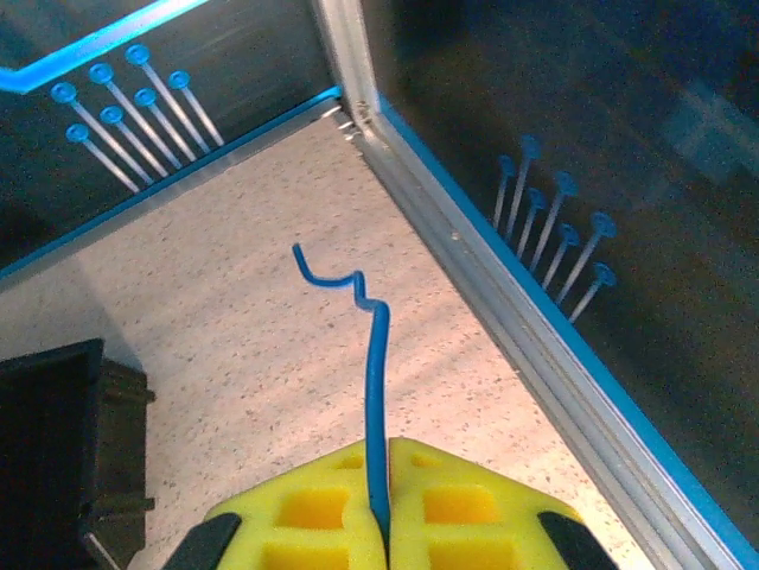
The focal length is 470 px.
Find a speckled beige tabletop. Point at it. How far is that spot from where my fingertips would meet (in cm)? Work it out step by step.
Where the fingertips would meet: pixel (388, 462), depth ≈ 9.3 cm
Speckled beige tabletop: pixel (273, 344), depth ≈ 42.3 cm
Ahead = object depth − fingertip depth = 42.3 − 9.3 = 33.0 cm
Right of the fingertips ≈ -10.0 cm
Down from the fingertips ≈ 1.6 cm
Straight-line distance = √(ahead² + right² + down²) = √(33.0² + (-10.0)² + 1.6²) = 34.5 cm
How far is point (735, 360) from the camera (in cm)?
24.1
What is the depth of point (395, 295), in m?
0.425
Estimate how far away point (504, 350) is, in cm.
39.4
